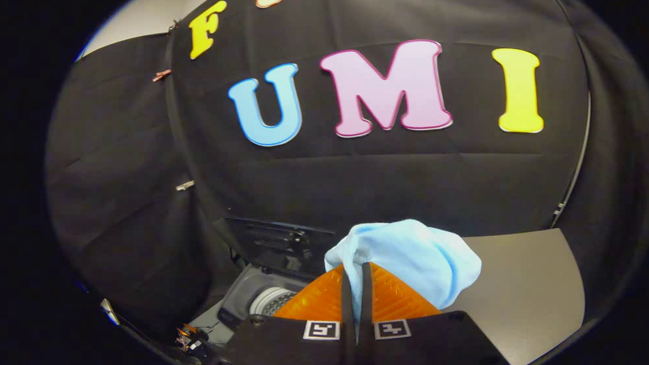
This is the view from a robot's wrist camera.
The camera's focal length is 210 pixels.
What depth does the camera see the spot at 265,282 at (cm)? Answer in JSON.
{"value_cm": 60.1}

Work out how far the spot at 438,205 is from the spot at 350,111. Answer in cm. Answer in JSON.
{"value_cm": 45.7}

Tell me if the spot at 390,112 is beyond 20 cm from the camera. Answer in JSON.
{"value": true}

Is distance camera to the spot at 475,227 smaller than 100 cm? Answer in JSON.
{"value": true}

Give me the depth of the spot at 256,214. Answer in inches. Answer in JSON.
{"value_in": 40.8}

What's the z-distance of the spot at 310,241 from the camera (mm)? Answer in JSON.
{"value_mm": 450}

